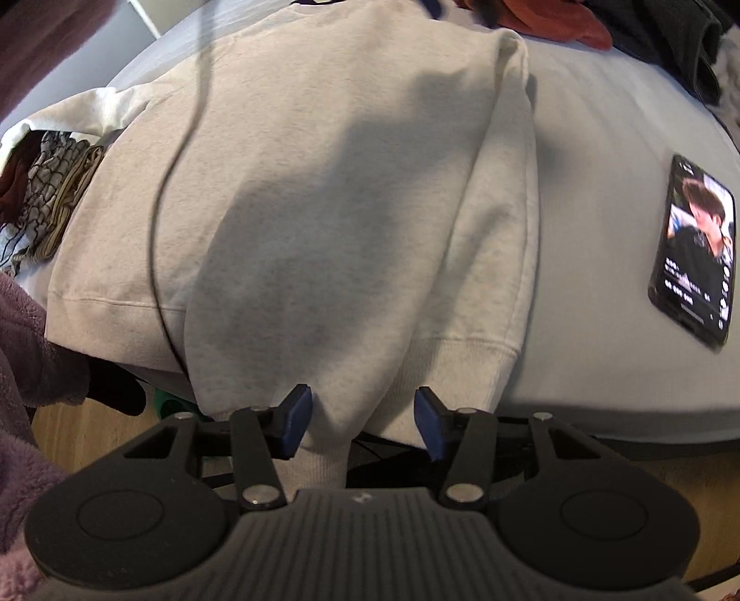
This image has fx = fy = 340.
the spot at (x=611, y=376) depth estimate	161 mm
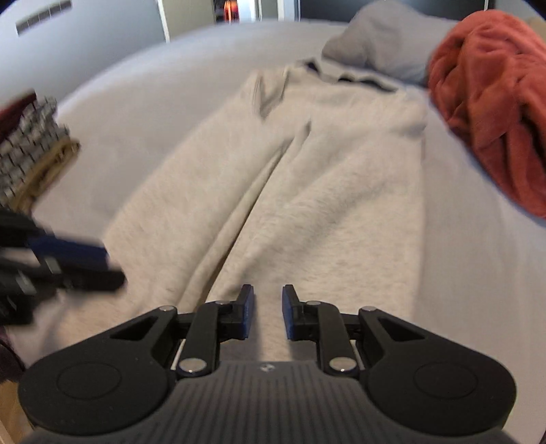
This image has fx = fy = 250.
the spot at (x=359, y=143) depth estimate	214 mm
